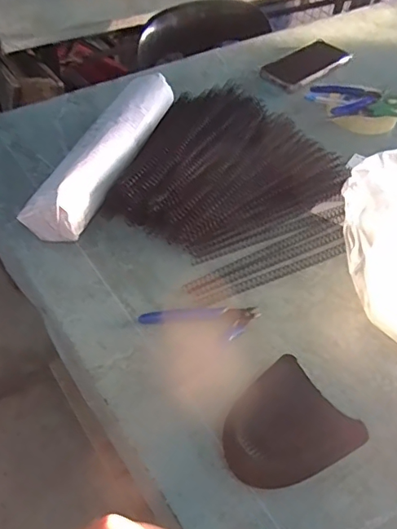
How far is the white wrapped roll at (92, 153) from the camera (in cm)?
63.4
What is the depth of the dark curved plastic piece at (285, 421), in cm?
41.5
